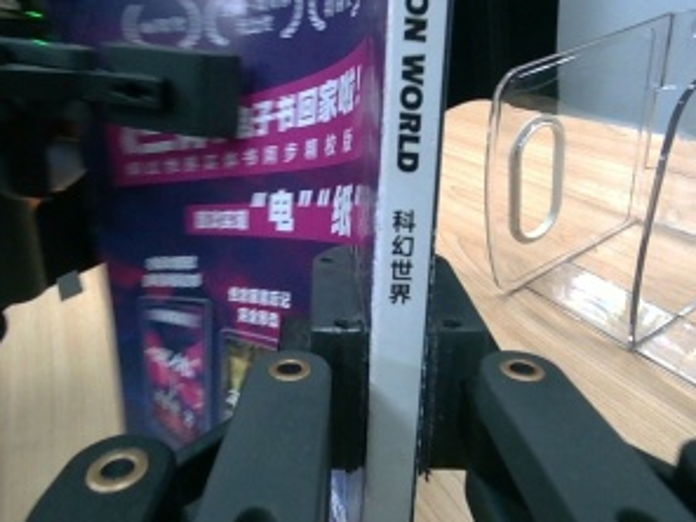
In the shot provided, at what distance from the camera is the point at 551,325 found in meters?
0.309

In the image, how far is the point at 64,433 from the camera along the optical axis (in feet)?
1.055

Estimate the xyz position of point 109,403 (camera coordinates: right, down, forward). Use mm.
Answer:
(-160, 95, 337)

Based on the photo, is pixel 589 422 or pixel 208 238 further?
pixel 208 238

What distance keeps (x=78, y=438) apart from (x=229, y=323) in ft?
0.656

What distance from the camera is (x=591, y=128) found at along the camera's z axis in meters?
0.311

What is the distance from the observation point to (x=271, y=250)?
178mm

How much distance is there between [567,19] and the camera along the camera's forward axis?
1.585 metres

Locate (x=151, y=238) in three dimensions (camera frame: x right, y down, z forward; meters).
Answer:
(-0.075, -0.008, 0.192)

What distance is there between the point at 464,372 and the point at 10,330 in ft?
1.574

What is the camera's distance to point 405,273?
7.1 cm

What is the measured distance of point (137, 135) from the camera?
0.181 metres

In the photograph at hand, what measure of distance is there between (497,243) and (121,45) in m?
0.230

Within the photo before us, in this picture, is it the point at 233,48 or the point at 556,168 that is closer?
the point at 233,48

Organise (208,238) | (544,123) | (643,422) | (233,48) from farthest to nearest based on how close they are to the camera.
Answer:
1. (544,123)
2. (643,422)
3. (208,238)
4. (233,48)

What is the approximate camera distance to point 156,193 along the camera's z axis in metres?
0.186

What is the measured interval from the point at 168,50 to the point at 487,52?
159.2 centimetres

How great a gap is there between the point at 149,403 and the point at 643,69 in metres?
0.329

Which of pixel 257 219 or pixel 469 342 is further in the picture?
pixel 257 219

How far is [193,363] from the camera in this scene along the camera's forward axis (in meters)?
0.198

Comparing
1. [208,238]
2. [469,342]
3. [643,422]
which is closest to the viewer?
[469,342]

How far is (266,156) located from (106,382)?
26.5 cm

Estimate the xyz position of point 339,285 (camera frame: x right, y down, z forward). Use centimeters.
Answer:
(-0.2, 0.5, 9.5)
